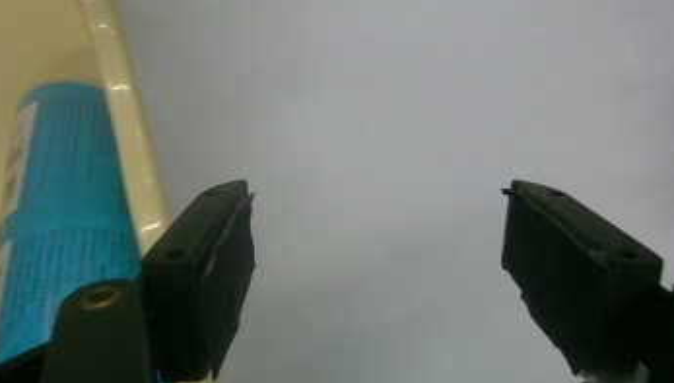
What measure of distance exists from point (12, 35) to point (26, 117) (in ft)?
0.284

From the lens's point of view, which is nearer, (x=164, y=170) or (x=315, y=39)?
(x=164, y=170)

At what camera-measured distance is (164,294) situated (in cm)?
6.8

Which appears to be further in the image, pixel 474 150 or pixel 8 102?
pixel 474 150

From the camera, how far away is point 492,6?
0.365 m

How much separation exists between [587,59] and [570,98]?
0.046 m

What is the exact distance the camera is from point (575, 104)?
1.251ft

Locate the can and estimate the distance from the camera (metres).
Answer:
(61, 212), 0.174 metres

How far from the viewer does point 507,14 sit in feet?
1.208

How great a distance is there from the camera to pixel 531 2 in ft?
1.235

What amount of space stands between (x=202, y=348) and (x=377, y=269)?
0.831 feet

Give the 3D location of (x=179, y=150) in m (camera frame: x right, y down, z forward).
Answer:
(-0.107, -0.028, 0.284)

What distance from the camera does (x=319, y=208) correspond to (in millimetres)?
308

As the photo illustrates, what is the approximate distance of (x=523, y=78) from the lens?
0.368 metres

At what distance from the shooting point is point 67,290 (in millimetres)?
153

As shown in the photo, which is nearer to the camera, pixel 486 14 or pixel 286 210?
pixel 286 210

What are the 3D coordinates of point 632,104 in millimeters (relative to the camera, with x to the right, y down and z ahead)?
(283, -84, 400)

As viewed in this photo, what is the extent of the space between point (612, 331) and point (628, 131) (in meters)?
0.407
